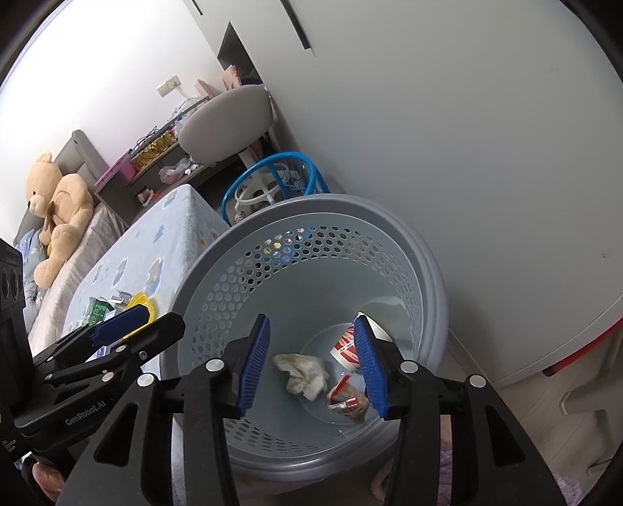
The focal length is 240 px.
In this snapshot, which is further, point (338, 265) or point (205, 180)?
point (205, 180)

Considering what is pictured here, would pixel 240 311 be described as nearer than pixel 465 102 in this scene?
No

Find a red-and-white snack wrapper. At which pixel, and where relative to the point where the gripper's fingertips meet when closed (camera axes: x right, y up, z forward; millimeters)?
(346,399), offset (51, -173, 185)

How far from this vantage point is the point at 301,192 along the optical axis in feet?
2.655

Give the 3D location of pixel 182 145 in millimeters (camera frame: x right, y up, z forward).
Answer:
(-458, 408, 689)

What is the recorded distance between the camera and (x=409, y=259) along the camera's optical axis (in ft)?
0.570

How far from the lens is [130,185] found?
116.8 centimetres

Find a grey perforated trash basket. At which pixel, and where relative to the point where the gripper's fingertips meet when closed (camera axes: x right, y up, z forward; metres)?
(409, 248), offset (0.071, 0.045, 0.038)

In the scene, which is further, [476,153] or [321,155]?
[321,155]

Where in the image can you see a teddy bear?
(55, 206)

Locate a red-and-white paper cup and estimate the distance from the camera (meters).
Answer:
(344, 346), 0.338 meters

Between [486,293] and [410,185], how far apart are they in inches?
7.84

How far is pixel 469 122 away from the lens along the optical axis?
0.521 ft

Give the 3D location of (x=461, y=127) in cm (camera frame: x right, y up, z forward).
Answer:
(14.5, 13.0, 17.1)

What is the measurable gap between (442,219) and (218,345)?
0.343m

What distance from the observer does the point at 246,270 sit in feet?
0.969

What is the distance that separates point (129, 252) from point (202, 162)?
49.4 centimetres

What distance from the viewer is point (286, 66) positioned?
0.430 meters

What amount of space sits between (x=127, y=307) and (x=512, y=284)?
53.3 cm

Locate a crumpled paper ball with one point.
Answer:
(302,371)

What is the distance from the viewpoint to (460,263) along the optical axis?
0.312 meters

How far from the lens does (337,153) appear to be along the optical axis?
21.00 inches
